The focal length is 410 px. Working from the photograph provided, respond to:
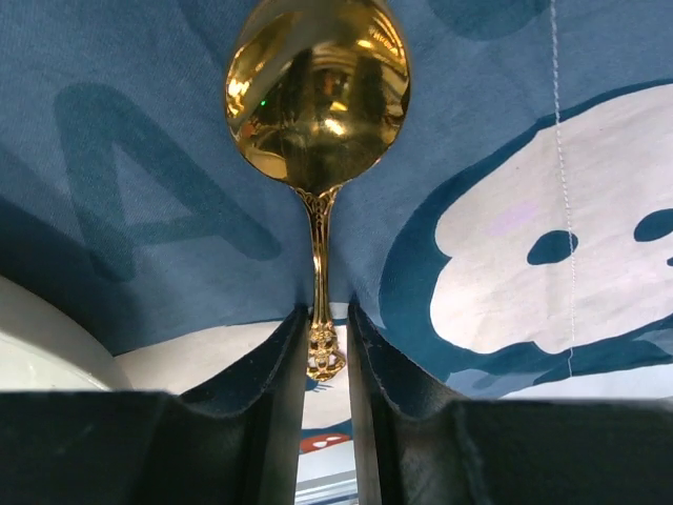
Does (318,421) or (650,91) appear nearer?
(650,91)

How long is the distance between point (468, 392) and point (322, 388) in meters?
0.08

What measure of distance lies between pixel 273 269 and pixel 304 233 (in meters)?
0.02

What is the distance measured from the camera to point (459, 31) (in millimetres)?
74

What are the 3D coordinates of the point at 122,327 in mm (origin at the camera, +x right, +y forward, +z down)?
(-70, 134, 23)

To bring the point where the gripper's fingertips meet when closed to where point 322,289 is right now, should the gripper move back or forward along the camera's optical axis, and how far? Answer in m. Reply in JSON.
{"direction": "back", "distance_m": 0.024}

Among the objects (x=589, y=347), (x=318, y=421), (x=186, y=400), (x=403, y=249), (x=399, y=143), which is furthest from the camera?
(x=318, y=421)

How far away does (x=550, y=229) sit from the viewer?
0.12 metres

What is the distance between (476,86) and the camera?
3.26 inches

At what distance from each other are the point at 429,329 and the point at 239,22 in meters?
0.13

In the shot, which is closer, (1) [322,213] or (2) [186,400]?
(2) [186,400]

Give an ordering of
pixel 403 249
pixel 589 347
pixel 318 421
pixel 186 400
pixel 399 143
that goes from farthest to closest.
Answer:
pixel 318 421, pixel 589 347, pixel 403 249, pixel 399 143, pixel 186 400

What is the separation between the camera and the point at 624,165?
106mm

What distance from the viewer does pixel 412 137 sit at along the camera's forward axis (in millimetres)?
89

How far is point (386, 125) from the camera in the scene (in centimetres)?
8.1

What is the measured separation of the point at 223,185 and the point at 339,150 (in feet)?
0.10

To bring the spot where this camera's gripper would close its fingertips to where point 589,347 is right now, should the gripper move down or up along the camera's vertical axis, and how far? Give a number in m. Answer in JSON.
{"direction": "down", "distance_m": 0.024}

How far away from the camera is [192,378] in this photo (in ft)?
0.55

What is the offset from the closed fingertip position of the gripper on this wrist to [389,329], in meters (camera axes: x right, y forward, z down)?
(0.024, 0.008, 0.008)

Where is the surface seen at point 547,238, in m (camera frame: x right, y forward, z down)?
(0.065, 0.126, -0.006)

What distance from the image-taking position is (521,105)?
0.09 meters

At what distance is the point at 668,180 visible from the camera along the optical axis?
0.369 ft

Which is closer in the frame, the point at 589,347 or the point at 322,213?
the point at 322,213

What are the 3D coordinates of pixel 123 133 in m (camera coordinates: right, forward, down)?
(-0.042, 0.081, -0.024)

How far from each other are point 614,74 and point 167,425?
103mm

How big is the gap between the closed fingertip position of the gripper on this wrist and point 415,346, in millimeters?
47

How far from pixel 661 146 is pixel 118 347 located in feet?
0.57
